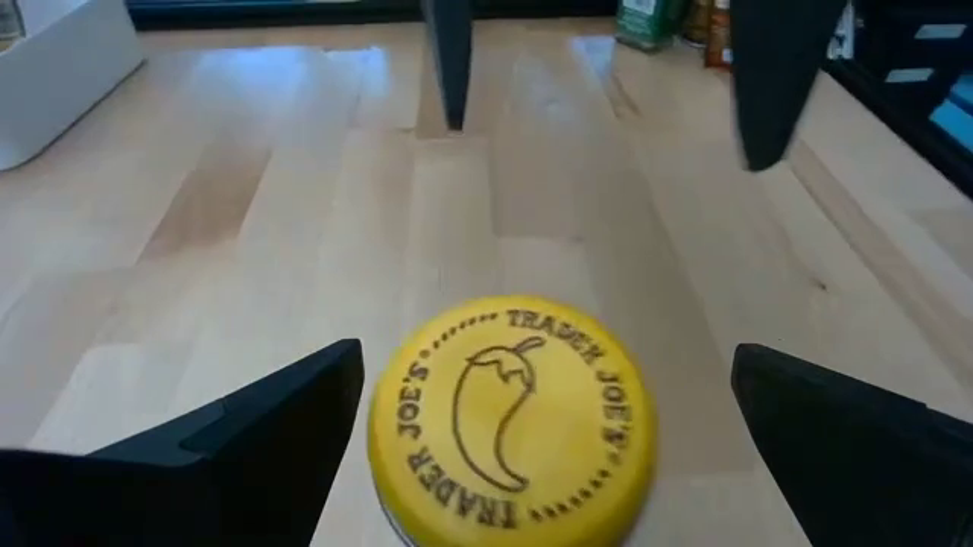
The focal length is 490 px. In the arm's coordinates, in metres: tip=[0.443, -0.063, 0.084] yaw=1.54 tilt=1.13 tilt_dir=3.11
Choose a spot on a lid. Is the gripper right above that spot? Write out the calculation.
Lid: at (511, 420)
Going straight down, the gripper lands at: (536, 364)
Offset right in the image: about -0.007 m
Offset up in the image: about -0.025 m
Image right, in the arm's axes = (cos(yaw), sin(yaw)) = (cos(1.54), sin(1.54)) = (0.031, 1.000)
Image up, in the arm's axes = (-sin(yaw), cos(yaw)) = (-1.000, 0.031)
Move = offset right * image right + offset up * image up = -0.007 * (0.031, 1.000) + (-0.025) * (-1.000, 0.031) = (0.025, -0.008) m
Goal = tip + move = (0.443, -0.063) + (0.025, -0.008) = (0.468, -0.071) m
Length of the move = sqrt(0.025^2 + (-0.008)^2) = 0.026 m
Lined up (within 0.02 m)? 0.026 >= 0.02, so no
